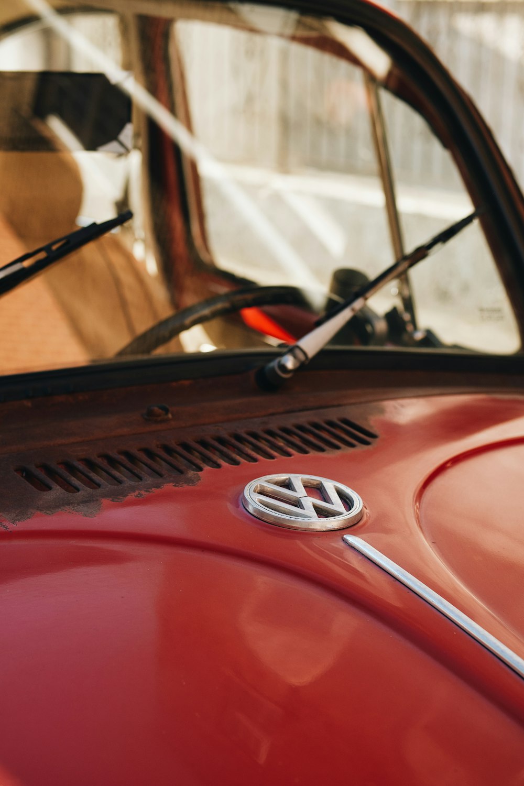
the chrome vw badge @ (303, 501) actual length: 0.094 m
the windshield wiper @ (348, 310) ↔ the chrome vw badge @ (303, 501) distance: 0.281 m
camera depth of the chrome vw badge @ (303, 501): 1.015 m
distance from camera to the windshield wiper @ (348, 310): 1.237 m
